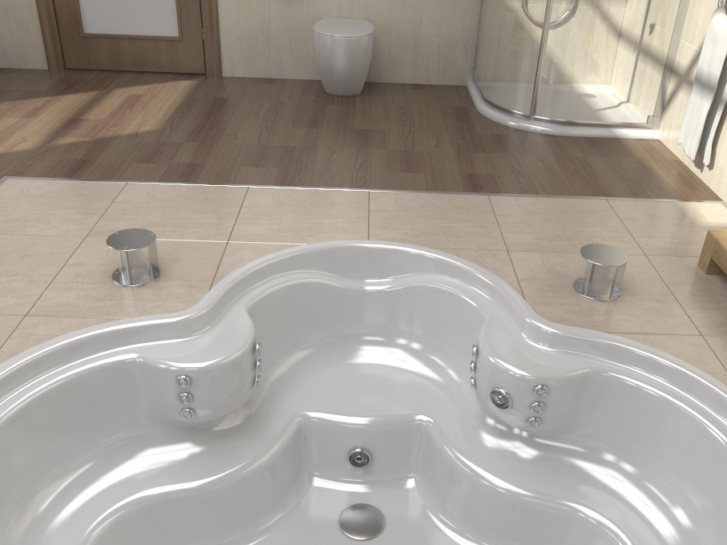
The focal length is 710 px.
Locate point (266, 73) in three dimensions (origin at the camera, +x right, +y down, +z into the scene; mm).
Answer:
(-602, -1238, 4420)

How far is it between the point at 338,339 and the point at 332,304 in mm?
143

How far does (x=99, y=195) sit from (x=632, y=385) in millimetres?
2085

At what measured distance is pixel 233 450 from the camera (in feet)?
7.18

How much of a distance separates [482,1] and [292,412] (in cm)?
286

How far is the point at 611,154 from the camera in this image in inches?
136

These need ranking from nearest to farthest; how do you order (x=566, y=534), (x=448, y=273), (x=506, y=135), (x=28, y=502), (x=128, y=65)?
1. (x=28, y=502)
2. (x=566, y=534)
3. (x=448, y=273)
4. (x=506, y=135)
5. (x=128, y=65)

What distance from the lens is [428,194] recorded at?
2.95 metres

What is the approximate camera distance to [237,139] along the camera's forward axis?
345 centimetres

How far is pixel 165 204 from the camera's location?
9.12 feet

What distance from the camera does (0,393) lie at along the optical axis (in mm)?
1833

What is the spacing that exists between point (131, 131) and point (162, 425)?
1.85m

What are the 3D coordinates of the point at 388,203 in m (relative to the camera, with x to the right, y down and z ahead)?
(0.10, -0.28, 2.86)

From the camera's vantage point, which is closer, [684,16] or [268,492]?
[268,492]

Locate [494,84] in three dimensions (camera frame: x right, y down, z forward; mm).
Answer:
(715, -1023, 3845)

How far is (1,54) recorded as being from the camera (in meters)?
4.38

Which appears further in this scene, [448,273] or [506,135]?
[506,135]

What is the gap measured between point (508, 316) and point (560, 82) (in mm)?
1816

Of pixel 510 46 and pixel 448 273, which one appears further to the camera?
pixel 510 46

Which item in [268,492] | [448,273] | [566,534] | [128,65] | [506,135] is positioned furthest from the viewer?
[128,65]

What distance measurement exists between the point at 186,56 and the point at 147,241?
252 cm

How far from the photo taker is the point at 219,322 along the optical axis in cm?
218

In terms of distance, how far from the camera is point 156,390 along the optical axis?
6.74 feet
